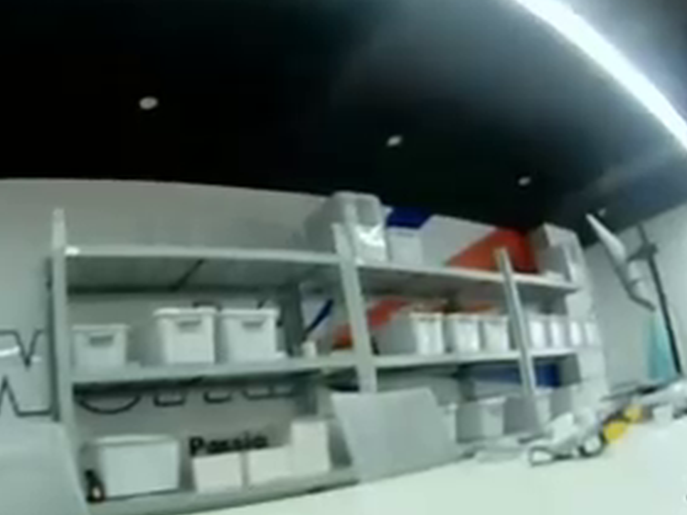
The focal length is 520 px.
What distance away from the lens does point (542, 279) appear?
414.2 cm

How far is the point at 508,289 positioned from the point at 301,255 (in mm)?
1739

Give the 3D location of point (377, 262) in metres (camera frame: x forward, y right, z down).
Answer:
(3.118, 0.205, 0.025)

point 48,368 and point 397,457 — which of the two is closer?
point 397,457

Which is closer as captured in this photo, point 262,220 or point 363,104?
point 363,104

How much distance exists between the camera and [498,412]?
330.5cm

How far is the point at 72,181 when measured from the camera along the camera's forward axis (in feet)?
9.364

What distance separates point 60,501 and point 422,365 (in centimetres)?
258.8

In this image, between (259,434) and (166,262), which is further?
(259,434)

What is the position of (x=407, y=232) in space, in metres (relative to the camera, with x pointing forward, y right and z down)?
(3.565, 0.440, -0.175)

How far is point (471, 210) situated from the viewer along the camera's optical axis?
4.676 meters

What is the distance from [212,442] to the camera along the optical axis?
8.792 ft

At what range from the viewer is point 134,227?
2.956m

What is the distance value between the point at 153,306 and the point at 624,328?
439.4 cm

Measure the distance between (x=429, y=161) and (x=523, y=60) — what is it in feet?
3.623

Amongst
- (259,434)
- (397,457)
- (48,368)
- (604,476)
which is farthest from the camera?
(259,434)

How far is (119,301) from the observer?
2616 mm

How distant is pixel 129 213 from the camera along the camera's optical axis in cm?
297.4

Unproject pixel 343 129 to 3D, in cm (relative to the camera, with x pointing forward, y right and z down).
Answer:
(323.6, 3.1, -80.0)

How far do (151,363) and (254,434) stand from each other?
3.158ft

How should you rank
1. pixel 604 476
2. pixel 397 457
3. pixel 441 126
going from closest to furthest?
pixel 604 476 < pixel 397 457 < pixel 441 126

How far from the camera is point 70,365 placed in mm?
1982

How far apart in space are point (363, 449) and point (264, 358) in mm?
1147
